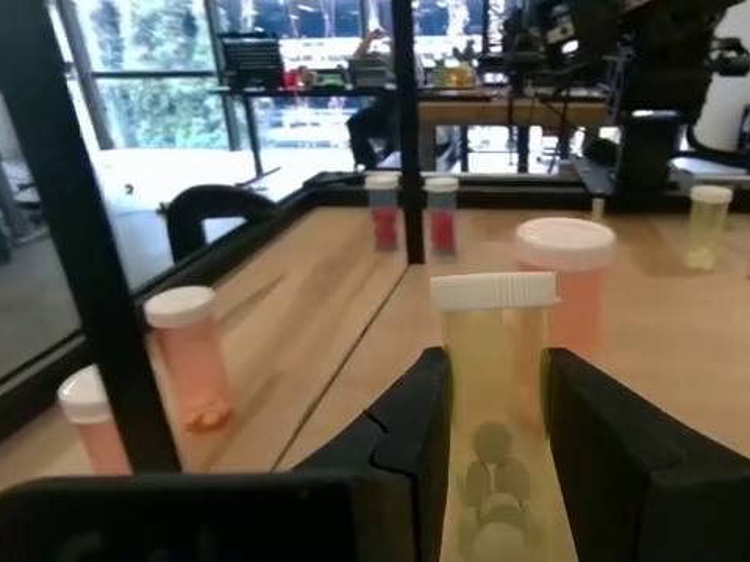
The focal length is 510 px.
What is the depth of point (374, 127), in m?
3.15
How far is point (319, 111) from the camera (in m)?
3.40
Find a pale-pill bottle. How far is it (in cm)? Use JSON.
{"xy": [180, 306], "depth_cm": 20.3}
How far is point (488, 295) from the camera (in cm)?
10.3
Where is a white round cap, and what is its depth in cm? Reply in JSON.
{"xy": [83, 398], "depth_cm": 14.8}
